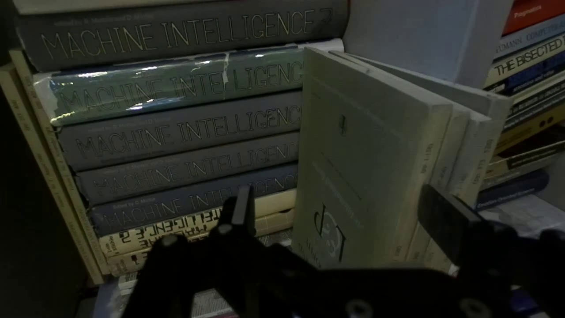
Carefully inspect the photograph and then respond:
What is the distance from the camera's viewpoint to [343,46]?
0.920 feet

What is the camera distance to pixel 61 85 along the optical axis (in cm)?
23.3

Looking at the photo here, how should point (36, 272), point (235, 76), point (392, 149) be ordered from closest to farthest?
point (392, 149)
point (235, 76)
point (36, 272)

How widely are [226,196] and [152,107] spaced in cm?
11.9

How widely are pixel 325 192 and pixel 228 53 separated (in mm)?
145

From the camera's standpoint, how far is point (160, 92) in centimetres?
25.4

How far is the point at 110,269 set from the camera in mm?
332

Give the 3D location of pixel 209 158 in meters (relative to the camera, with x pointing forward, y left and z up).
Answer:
(0.299, 0.067, 0.000)

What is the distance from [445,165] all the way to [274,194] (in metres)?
0.217

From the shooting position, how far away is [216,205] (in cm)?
33.0

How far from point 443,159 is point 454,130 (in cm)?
1.5

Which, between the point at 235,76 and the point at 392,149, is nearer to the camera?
the point at 392,149

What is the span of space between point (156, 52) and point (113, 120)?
69mm

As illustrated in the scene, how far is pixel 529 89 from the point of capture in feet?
1.238

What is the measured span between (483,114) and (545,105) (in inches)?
14.00

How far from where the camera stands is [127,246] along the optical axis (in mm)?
324

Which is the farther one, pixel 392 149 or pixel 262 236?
pixel 262 236

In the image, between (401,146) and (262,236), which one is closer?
(401,146)

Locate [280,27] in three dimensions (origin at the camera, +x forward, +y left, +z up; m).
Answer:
(0.257, -0.002, 0.112)

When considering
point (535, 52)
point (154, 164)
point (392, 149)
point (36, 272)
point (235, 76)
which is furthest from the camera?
point (36, 272)

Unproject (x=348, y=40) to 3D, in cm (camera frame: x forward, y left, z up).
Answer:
(27.3, -6.4, 10.7)

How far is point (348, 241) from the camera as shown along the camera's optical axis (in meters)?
0.227

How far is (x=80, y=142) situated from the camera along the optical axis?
25.8 cm
